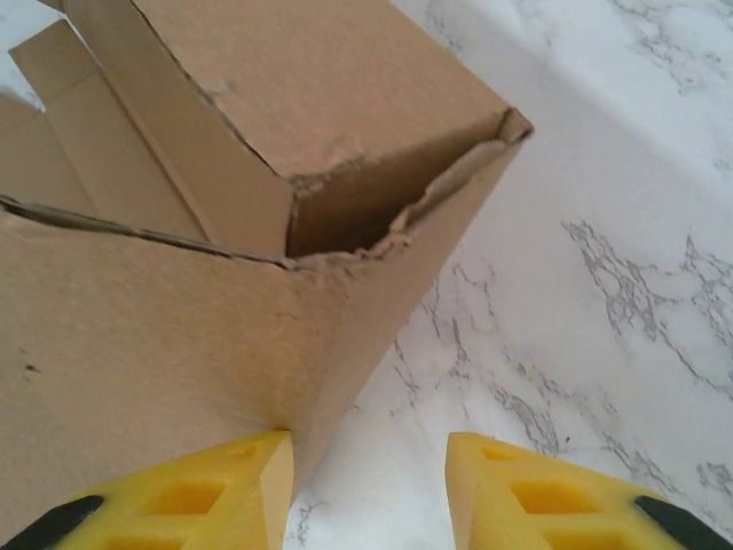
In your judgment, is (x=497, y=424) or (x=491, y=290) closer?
(x=497, y=424)

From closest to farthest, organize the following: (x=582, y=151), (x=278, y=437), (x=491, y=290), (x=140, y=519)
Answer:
(x=140, y=519) < (x=278, y=437) < (x=491, y=290) < (x=582, y=151)

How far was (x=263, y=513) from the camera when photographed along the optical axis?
0.239 feet

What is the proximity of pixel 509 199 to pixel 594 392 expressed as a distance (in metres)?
0.10

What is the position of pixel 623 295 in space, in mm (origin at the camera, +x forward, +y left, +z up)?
(208, -119, -8)

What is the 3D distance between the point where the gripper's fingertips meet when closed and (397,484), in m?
0.11

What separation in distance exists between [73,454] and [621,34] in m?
0.37

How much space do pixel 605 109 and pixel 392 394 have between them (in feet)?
0.63

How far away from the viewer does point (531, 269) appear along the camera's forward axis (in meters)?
0.22

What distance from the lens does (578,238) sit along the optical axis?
0.22 meters

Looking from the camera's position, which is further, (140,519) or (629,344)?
(629,344)

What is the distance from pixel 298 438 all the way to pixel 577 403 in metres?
0.14

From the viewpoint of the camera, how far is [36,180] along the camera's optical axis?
268 millimetres

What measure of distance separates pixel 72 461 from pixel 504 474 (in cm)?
21.4

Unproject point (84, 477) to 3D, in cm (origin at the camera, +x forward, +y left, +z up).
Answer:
(20.3, 12.8, -9.0)

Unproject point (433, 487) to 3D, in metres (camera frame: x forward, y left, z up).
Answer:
(0.187, -0.028, -0.087)

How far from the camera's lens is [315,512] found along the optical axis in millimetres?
189

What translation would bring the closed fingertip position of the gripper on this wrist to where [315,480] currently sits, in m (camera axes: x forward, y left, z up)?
(0.101, 0.023, -0.051)

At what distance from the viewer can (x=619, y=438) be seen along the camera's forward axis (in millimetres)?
186

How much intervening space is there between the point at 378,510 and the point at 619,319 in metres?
0.14

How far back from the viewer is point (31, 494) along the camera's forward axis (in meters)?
0.20

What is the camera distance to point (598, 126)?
9.55 inches

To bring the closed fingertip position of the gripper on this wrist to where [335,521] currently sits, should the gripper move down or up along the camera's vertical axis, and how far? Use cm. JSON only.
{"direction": "down", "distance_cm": 6.5}

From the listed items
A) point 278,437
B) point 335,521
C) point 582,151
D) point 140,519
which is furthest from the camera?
point 582,151

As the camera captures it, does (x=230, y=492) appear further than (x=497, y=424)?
No

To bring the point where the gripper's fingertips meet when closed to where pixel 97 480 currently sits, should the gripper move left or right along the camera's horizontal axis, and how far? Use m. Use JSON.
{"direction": "left", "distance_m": 0.122}

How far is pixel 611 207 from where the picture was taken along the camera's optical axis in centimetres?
22.4
